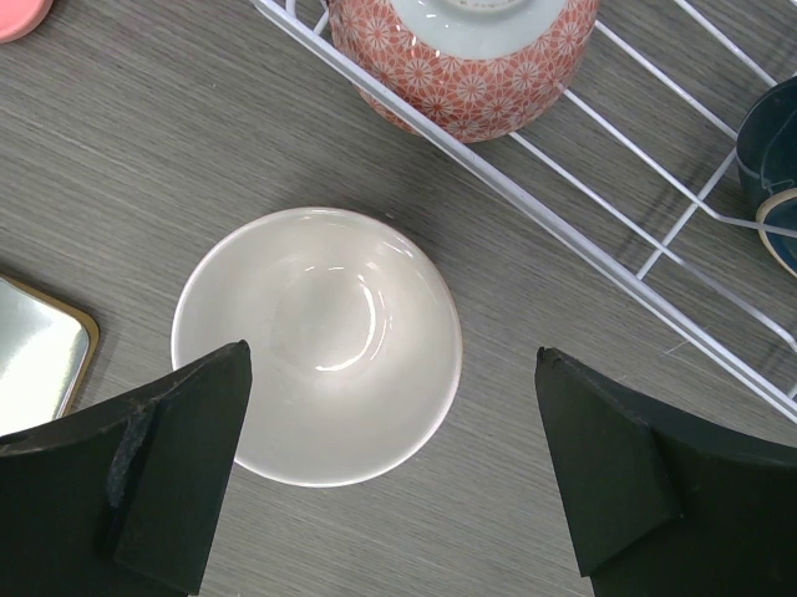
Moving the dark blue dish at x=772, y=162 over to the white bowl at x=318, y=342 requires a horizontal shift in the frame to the left.
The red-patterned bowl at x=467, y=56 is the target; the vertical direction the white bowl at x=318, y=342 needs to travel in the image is up.
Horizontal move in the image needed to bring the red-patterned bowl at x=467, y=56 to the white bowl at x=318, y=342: left.
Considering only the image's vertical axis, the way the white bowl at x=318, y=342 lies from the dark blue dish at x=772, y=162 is down.
